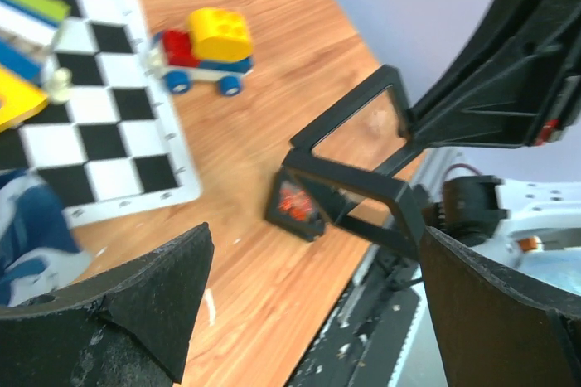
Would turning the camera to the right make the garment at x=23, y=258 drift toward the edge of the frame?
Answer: yes
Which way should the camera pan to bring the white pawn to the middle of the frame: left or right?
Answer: left
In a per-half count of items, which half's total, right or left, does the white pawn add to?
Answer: left
